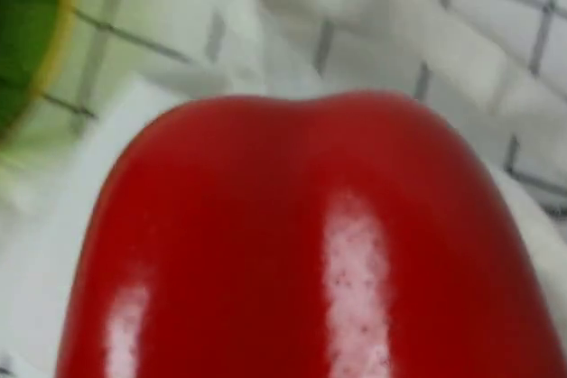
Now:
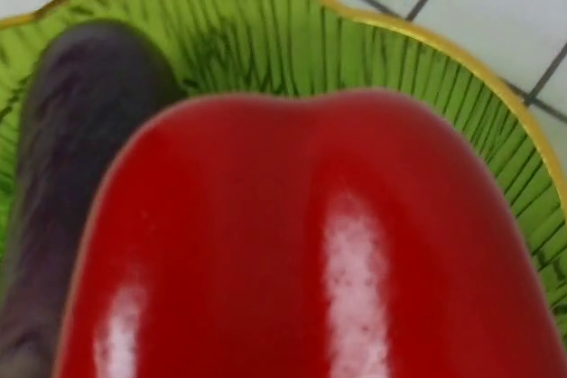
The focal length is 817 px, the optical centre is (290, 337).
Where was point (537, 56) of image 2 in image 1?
out of view
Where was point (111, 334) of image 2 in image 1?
moved
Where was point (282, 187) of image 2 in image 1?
moved
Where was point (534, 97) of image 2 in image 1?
out of view
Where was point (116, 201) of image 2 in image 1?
on the gripper
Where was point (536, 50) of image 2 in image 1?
out of view
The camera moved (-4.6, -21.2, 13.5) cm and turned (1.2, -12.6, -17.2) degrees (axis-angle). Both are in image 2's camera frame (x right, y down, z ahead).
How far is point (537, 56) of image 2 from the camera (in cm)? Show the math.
Match in image 1: out of view, so can't triangulate
Depth by eye ≈ 27.9 cm
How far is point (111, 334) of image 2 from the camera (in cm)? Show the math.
Match in image 1: it moved, so can't triangulate
Depth by eye ≈ 8.6 cm
